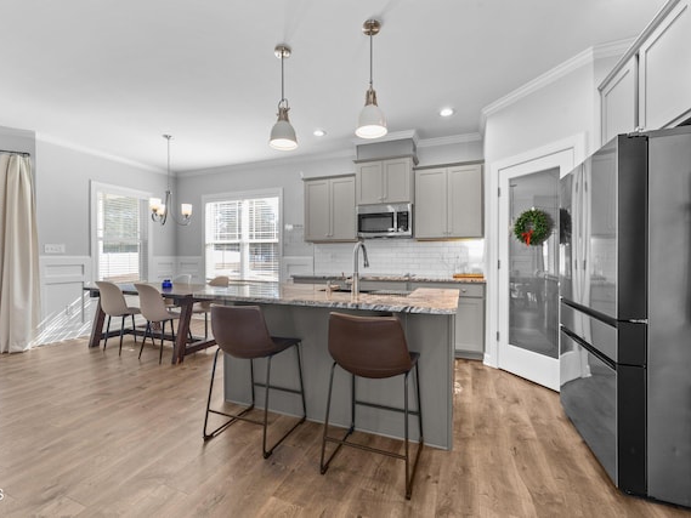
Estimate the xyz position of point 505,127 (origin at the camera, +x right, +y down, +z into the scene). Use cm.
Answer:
(166, -136, 353)

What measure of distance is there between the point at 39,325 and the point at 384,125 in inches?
201

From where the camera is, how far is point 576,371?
2.18 meters

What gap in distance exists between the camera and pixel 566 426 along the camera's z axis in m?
2.35

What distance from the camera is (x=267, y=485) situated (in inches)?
69.3

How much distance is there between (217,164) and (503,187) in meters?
4.66

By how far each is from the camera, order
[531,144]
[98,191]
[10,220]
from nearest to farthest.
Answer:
[531,144], [10,220], [98,191]

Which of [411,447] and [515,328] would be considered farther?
[515,328]

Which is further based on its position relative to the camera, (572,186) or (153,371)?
(153,371)

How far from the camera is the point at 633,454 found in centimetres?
164

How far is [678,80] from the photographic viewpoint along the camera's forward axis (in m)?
1.80

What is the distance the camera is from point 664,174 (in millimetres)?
1589

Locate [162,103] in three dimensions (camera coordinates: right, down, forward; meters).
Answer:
(-1.93, -1.64, 3.68)

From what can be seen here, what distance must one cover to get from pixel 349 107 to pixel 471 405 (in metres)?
3.16

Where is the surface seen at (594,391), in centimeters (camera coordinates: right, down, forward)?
(143, 76, 194)

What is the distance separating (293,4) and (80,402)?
334 centimetres

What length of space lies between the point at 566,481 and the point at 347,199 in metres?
3.86

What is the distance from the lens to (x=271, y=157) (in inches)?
221

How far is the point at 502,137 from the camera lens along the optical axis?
3569mm

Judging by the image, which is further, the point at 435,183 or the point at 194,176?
the point at 194,176

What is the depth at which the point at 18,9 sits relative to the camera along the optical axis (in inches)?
89.9

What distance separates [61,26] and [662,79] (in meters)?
3.88

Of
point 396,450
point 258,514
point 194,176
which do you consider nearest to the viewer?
point 258,514
